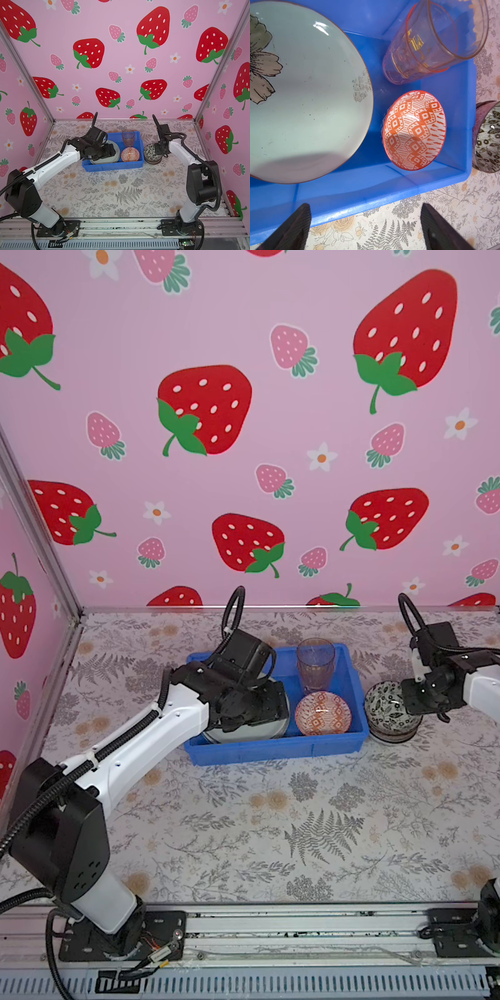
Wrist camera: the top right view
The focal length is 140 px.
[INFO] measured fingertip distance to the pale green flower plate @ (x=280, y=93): 166 mm
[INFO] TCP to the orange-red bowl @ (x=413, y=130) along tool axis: 179 mm
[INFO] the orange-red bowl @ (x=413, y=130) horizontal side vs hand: right
